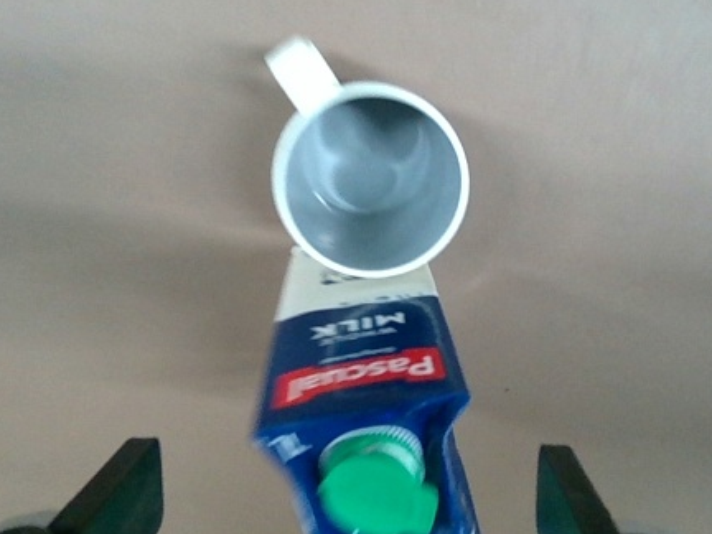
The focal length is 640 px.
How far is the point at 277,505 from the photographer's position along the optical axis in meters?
0.438

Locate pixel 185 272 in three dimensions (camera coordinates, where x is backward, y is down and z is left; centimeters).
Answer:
(-38.2, 0.3, 10.0)

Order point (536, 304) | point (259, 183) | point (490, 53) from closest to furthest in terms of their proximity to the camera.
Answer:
point (490, 53) < point (259, 183) < point (536, 304)

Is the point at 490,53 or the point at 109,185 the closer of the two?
the point at 490,53

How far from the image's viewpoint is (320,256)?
10.86 inches

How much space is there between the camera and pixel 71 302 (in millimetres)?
388

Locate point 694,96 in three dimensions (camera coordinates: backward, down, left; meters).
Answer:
(-0.346, -0.097, -0.192)

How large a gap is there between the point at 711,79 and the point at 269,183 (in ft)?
0.842

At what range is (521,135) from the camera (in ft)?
1.161

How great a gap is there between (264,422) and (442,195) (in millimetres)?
150

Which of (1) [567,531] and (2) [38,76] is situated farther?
(2) [38,76]

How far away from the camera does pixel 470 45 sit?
1.110ft

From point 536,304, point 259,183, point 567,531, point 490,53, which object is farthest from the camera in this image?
point 536,304

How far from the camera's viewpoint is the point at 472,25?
335 mm

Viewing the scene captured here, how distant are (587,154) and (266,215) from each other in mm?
188

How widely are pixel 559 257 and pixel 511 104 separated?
0.097 m

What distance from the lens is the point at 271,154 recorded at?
0.359 meters

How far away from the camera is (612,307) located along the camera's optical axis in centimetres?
38.9

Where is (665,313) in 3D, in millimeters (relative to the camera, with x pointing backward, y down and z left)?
(-391, 29, -194)

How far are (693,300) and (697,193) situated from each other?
69 mm

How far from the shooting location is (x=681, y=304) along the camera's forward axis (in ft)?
1.274

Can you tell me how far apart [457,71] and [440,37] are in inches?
0.81

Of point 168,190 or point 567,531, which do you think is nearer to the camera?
point 567,531
